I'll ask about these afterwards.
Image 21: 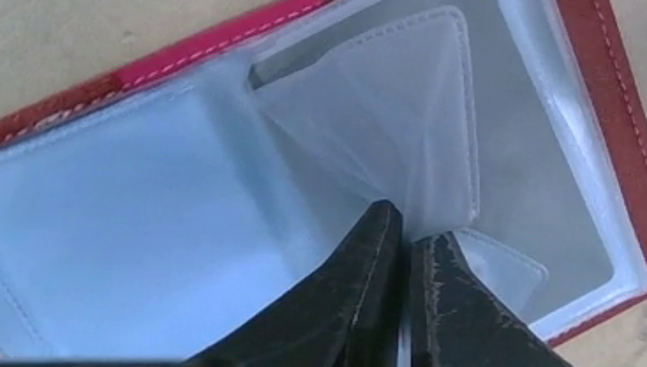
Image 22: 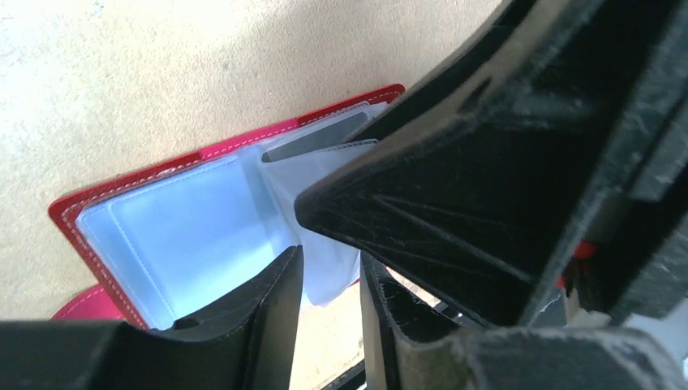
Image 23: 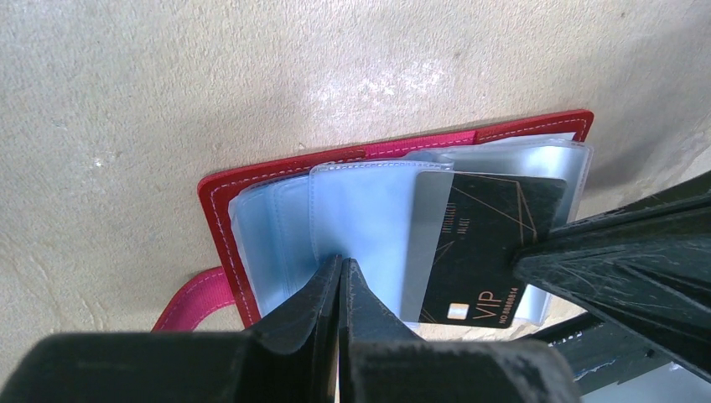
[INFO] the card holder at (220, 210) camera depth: 0.124 metres.
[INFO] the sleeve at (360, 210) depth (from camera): 0.134 metres.
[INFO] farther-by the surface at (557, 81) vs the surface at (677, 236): 0.027 metres.
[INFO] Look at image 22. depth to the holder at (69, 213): 0.134 metres.
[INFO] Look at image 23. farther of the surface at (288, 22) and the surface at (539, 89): The surface at (539, 89).
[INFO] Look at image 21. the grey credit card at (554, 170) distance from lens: 0.181 metres.
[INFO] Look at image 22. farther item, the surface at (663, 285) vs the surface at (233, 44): The surface at (233, 44).
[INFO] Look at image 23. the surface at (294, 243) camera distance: 0.135 metres.
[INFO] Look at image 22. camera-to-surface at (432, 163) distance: 0.089 metres.
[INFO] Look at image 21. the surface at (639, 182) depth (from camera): 0.188 metres.
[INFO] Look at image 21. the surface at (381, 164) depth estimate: 0.162 metres.
